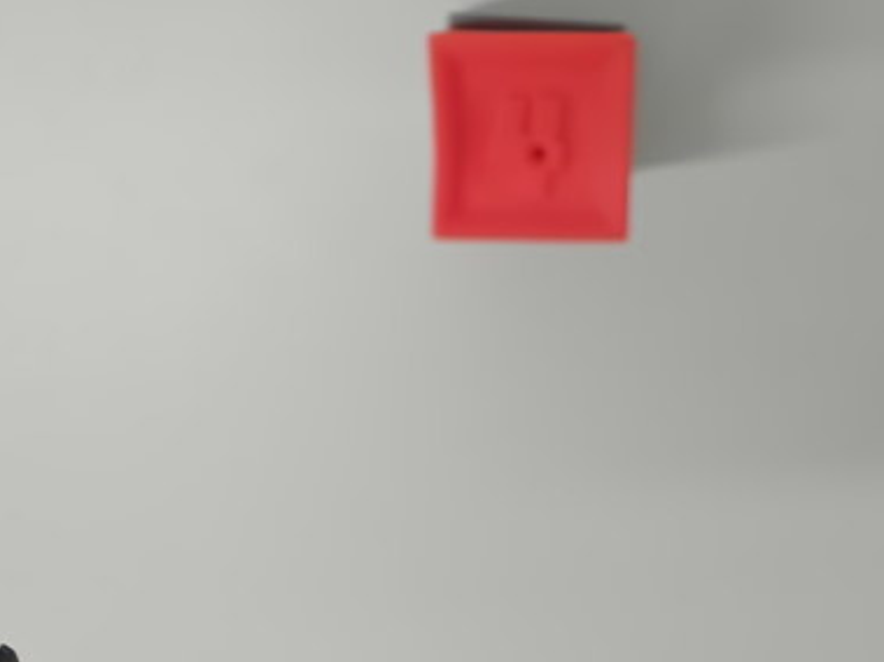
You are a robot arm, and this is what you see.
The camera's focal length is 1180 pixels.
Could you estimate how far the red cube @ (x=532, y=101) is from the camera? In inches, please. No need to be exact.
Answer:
12
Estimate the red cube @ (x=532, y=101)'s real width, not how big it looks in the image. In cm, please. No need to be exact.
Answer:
5
